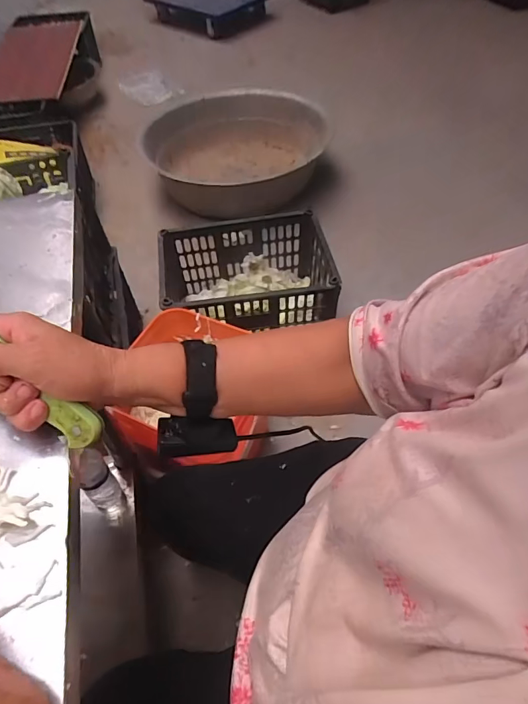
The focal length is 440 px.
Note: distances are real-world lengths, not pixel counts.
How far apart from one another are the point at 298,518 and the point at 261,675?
139 millimetres

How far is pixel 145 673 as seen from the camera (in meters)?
0.532

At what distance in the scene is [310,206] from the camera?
1979 millimetres

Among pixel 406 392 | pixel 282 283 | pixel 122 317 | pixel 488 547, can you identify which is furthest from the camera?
pixel 282 283

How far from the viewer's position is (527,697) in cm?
16.1

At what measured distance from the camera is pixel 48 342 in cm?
30.8

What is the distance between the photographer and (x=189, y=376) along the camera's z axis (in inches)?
13.60

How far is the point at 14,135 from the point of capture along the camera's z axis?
5.995ft

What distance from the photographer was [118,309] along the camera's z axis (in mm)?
1121

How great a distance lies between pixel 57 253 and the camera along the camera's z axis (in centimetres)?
47.7

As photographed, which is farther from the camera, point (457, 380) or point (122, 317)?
point (122, 317)

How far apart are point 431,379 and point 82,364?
252mm

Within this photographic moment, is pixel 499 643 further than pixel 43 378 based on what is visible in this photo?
No

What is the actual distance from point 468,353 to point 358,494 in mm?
119

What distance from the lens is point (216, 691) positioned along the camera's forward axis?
520 millimetres

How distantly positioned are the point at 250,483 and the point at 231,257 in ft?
3.265

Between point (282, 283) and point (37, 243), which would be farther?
point (282, 283)

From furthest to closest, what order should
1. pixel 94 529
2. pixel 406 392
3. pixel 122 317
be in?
pixel 122 317 → pixel 94 529 → pixel 406 392

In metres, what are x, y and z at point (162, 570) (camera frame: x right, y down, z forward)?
(-0.248, 0.535, 1.031)

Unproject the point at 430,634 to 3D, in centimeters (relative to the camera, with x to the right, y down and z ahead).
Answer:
(8.2, 14.0, 21.2)

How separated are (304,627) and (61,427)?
9.25 inches

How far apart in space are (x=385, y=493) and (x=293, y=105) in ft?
7.665

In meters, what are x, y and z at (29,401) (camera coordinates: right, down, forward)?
(-0.172, 0.037, 0.311)
